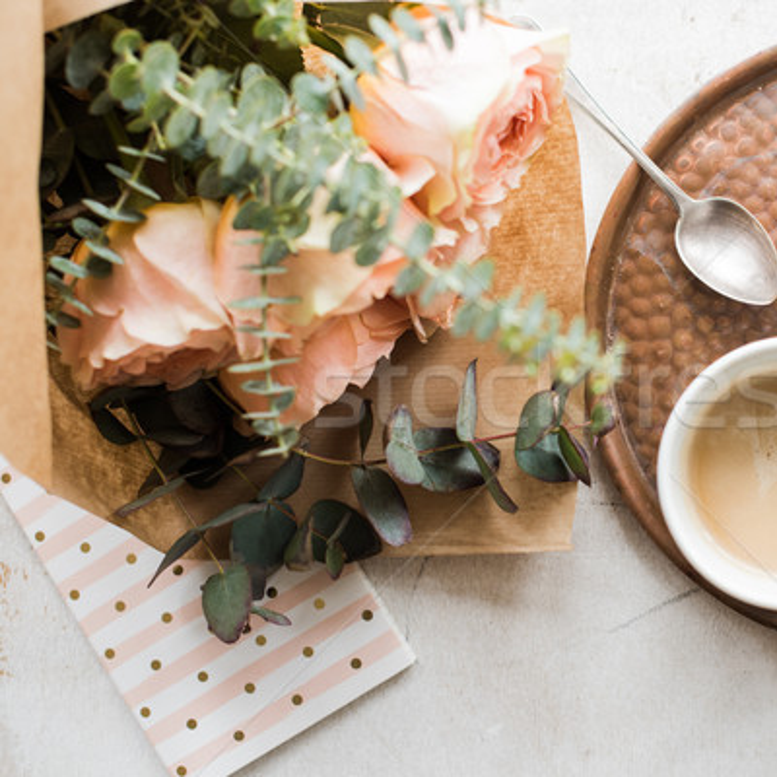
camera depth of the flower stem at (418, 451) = 50.5 cm
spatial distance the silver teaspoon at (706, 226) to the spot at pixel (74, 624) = 27.6 cm
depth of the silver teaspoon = 51.4 cm
